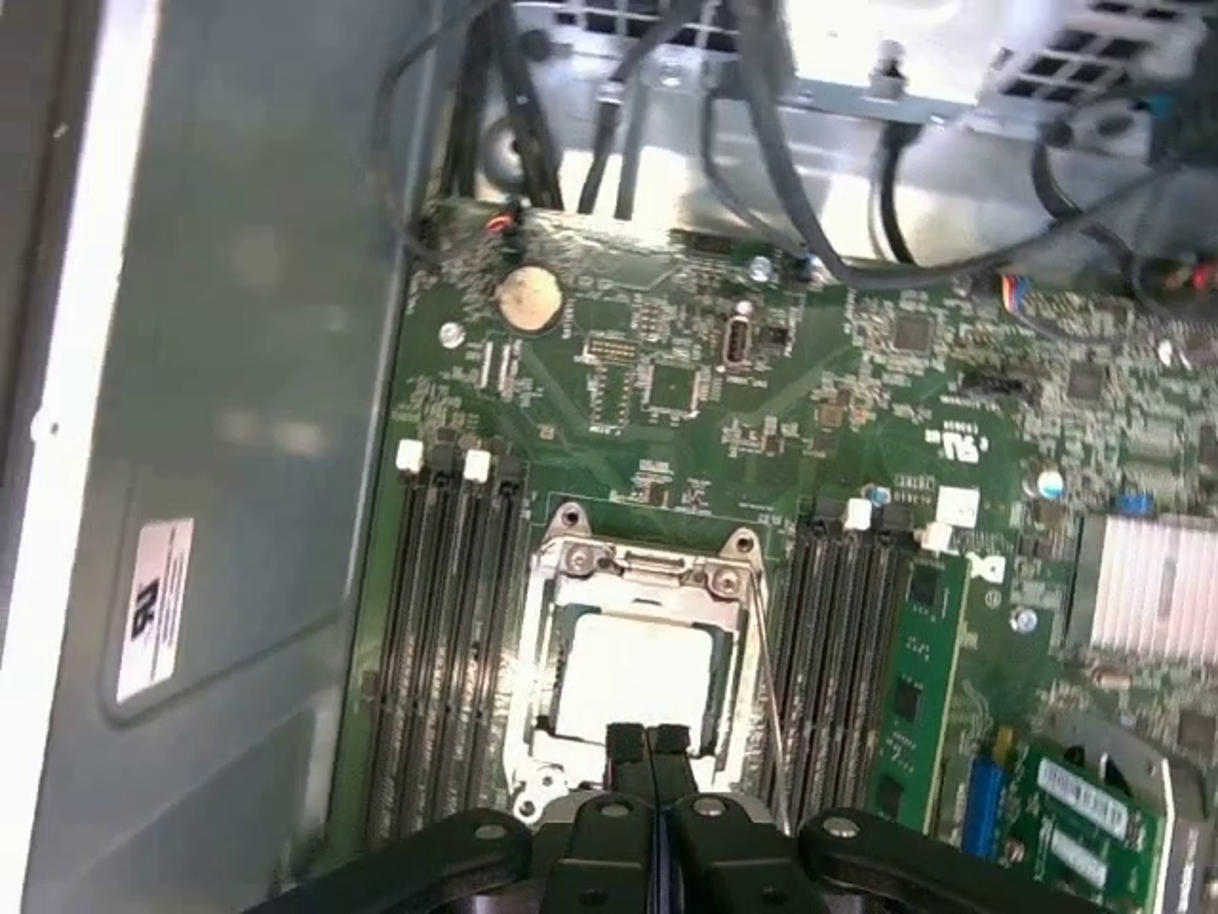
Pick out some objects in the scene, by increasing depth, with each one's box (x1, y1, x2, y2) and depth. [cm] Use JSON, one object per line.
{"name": "gray metal computer case", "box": [0, 0, 1083, 914], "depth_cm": 13.8}
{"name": "black cable", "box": [738, 4, 1178, 291], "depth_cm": 18.0}
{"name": "black cable", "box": [371, 0, 499, 265], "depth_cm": 20.3}
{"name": "black cable", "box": [1031, 84, 1182, 288], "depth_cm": 22.9}
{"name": "silver heatsink", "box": [1070, 516, 1218, 665], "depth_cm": 23.0}
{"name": "black cable", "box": [579, 0, 706, 213], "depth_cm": 24.1}
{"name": "green motherboard", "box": [327, 202, 1218, 864], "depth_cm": 24.1}
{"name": "black cable", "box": [1007, 310, 1129, 347], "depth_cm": 24.2}
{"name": "black cable", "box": [877, 122, 923, 265], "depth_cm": 24.8}
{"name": "black cable", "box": [489, 0, 563, 209], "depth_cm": 25.2}
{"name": "black cable", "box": [440, 13, 491, 198], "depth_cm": 25.6}
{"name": "black cable", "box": [698, 86, 807, 257], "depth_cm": 25.6}
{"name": "black cable", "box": [615, 84, 651, 221], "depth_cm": 25.7}

